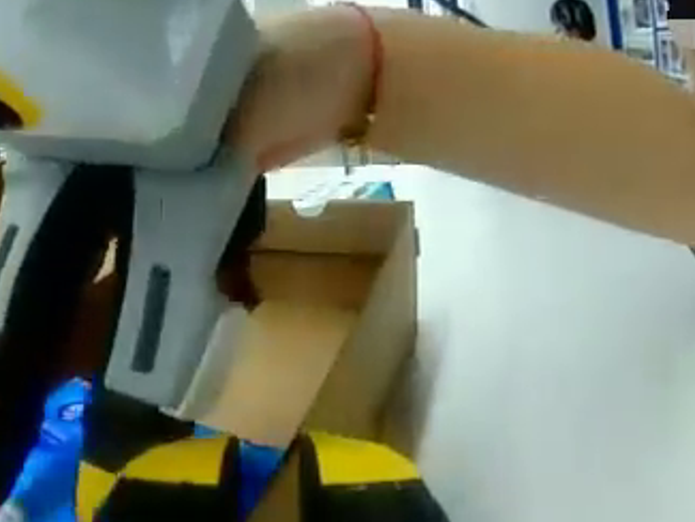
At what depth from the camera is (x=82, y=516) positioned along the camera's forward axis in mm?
96

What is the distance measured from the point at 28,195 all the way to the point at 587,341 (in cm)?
33.2

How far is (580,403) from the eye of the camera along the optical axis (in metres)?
0.235

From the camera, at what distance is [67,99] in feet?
0.224

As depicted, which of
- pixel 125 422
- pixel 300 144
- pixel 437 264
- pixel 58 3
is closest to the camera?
pixel 58 3

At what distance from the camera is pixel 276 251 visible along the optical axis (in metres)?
0.343

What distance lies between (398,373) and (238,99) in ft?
0.661

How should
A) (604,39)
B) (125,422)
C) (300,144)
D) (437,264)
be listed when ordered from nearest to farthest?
1. (125,422)
2. (300,144)
3. (437,264)
4. (604,39)

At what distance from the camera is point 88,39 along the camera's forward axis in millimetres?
62

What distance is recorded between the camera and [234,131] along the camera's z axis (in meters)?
0.111

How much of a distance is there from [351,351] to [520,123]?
11.0 centimetres

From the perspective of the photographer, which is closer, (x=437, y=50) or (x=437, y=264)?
(x=437, y=50)

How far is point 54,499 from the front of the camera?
0.404 ft

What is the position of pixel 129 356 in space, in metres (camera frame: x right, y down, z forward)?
(-0.053, 0.024, 0.101)

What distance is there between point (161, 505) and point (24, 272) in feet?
0.282

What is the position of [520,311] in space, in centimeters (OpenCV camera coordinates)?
(13.6, 3.9, 33.2)

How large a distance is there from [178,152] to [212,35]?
2.9 cm

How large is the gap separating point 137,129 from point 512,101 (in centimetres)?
13.0

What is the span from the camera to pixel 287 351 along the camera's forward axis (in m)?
0.309

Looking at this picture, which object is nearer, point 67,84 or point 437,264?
point 67,84

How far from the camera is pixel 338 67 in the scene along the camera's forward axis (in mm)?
139

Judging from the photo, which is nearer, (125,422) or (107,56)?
(107,56)

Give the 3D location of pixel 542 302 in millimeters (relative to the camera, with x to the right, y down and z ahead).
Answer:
(158, 34, 338)
